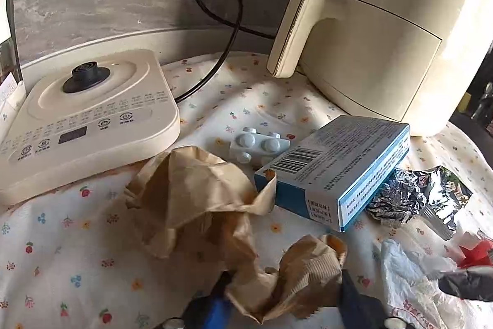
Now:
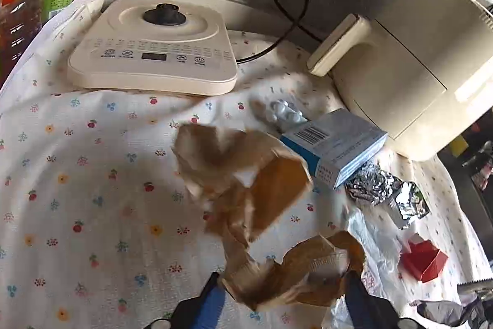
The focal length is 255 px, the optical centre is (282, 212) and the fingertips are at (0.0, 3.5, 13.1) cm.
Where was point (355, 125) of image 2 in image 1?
[362, 127]
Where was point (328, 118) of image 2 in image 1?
[322, 131]
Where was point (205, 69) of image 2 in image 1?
[135, 125]
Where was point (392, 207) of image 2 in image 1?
[429, 216]
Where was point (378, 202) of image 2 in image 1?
[410, 216]
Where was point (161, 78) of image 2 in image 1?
[86, 159]
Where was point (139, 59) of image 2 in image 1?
[57, 146]
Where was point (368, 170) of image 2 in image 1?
[394, 181]
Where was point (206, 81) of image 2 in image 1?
[140, 141]
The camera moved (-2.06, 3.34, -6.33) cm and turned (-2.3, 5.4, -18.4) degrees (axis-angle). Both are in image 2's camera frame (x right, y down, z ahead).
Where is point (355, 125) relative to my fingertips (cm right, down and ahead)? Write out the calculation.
Match in image 1: (362, 127)
Lens distortion: too large to triangulate
Depth ≈ 25.1 cm
Right of the camera ≈ 7.7 cm
Down from the camera ≈ -9.2 cm
Offset = (right, down, depth) − fingertips = (7.7, -9.2, 25.1) − (0.0, 3.5, 13.1) = (7.7, -12.7, 12.0) cm
Is that point where the fingertips would close? no
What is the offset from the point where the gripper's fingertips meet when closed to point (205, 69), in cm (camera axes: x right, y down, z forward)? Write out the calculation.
Match in image 1: (135, 125)
Lens distortion: too large to triangulate
Depth ≈ 20.1 cm
Right of the camera ≈ -7.1 cm
Down from the camera ≈ -13.2 cm
Offset = (right, down, depth) − fingertips = (-7.1, -13.2, 20.1) − (0.0, 3.5, 13.1) = (-7.1, -16.7, 7.0) cm
Is that point where the fingertips would close? no
